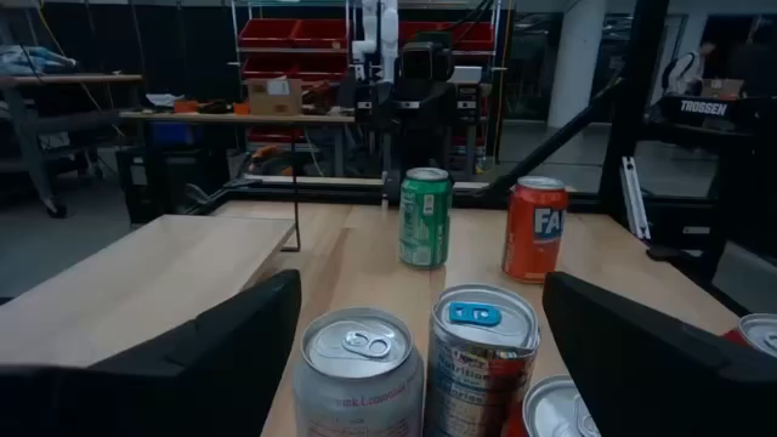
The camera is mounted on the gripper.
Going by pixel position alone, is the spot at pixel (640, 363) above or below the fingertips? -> Below.
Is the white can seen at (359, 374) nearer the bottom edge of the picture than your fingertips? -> Yes.
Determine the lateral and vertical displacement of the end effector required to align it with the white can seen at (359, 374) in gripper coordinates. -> Left: 2.4cm, down: 6.7cm.
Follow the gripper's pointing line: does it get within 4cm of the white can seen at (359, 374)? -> No.
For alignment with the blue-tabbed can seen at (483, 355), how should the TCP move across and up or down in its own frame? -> Right: 3.1cm, down: 6.0cm.
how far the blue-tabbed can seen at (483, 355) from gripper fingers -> 8.3cm.
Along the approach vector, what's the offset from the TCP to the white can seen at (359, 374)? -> 4.3cm.
